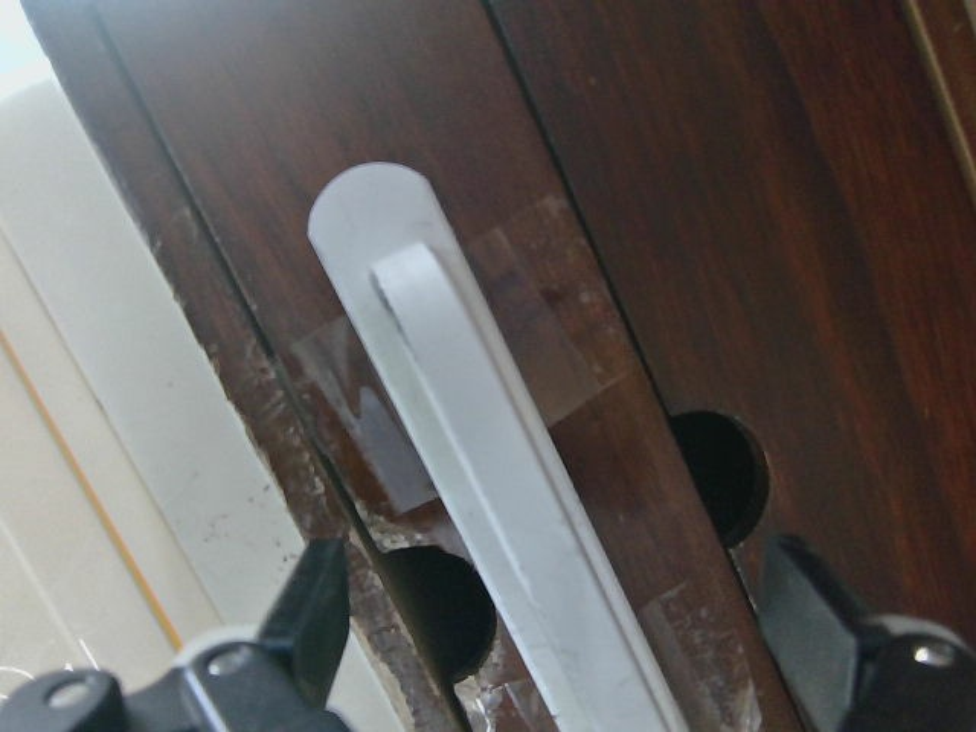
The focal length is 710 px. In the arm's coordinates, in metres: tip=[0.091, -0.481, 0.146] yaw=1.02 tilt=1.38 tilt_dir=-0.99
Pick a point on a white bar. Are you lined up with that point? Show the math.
White bar: pixel (382, 235)
Where the gripper would land if it went straight down: (580, 523)
Offset right in the picture ≈ -0.074 m
Offset up in the picture ≈ 0.018 m
Picture right, in the arm's axes = (cos(yaw), sin(yaw)) = (cos(1.02), sin(1.02)) = (0.523, 0.852)
Picture up, in the arm's axes = (-sin(yaw), cos(yaw)) = (-0.852, 0.523)
Move = offset right × picture right + offset up × picture up = -0.074 × (0.523, 0.852) + 0.018 × (-0.852, 0.523) = (-0.054, -0.054) m
Target = tip + move = (0.091, -0.481) + (-0.054, -0.054) = (0.037, -0.535) m
Length of the move = √((-0.054)² + (-0.054)²) = 0.076 m
Lined up (within 0.02 m)? 0.076 ≥ 0.02, so no
